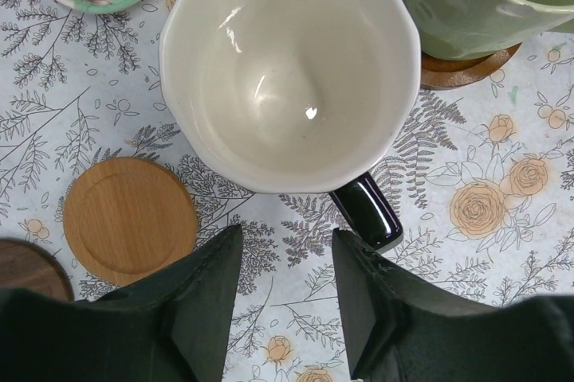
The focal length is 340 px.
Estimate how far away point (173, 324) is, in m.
0.059
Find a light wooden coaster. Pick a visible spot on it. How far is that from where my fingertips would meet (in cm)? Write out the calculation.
Where the fingertips would meet: at (286, 237), depth ~ 14.9 cm
Light wooden coaster: at (131, 219), depth ~ 23.2 cm
Ahead = object depth - fingertip depth = 23.2 - 14.9 = 8.3 cm
Right of the fingertips ~ -10.7 cm
Down from the fingertips ~ -0.2 cm
Total distance = sqrt(ahead**2 + right**2 + down**2) = sqrt(8.3**2 + (-10.7)**2 + (-0.2)**2) = 13.5 cm
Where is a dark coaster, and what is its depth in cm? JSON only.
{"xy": [3, 269], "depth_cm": 23.6}
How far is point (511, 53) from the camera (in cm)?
21.7
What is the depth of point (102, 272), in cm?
23.5
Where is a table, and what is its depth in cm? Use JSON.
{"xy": [509, 239], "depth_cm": 24.2}
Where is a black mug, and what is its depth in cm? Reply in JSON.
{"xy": [290, 87], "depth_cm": 12.4}
